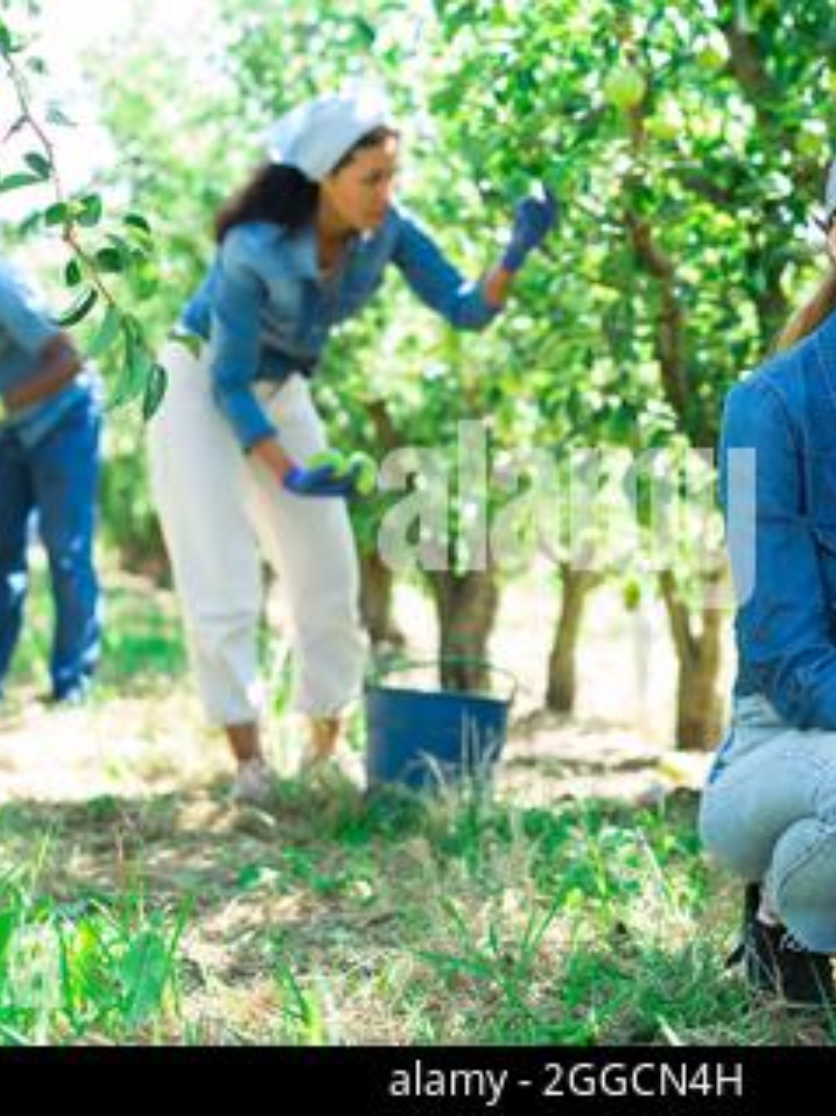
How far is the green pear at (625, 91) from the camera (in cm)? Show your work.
Edge pixels: (625, 65), (625, 111)
Physical span: about 7.9 cm
Span in the image = 111 - 65 = 46 px
Focal length: about 1810 px
Depth = focal length * physical span / span in the image = 1810 * 7.9 / 46 = 310.8 cm
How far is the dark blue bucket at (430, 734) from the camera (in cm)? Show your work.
Edge pixels: (365, 725), (508, 725)
Physical span: about 28.4 cm
Span in the image = 508 - 365 = 143 px
Depth = focal length * physical span / span in the image = 1810 * 28.4 / 143 = 359.5 cm
